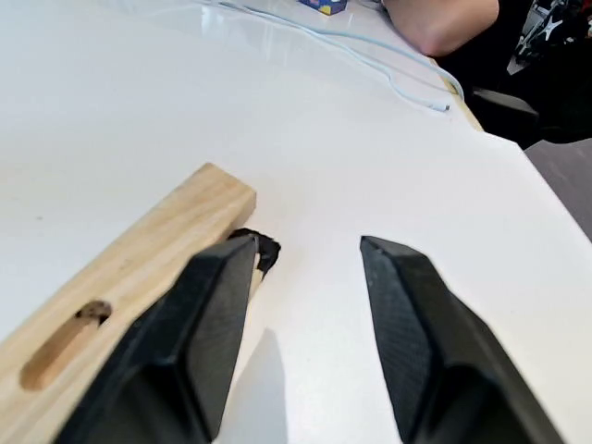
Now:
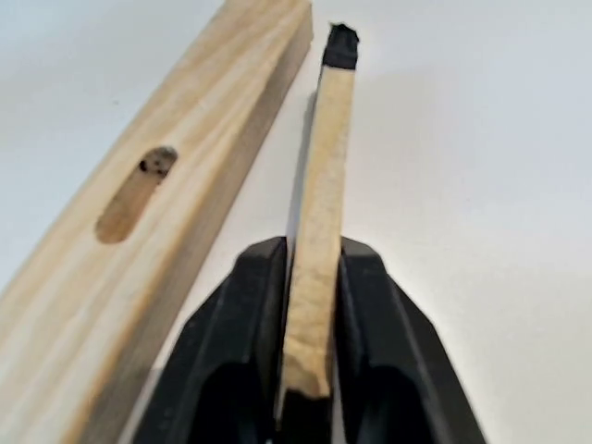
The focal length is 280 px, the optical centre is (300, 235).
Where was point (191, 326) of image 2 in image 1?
on the gripper
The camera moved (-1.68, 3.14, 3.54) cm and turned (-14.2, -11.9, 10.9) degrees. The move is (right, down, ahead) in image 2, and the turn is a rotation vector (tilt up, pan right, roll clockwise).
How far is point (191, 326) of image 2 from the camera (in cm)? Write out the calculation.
Match in image 1: it moves with the camera, so can't triangulate
Estimated depth ≈ 6.4 cm
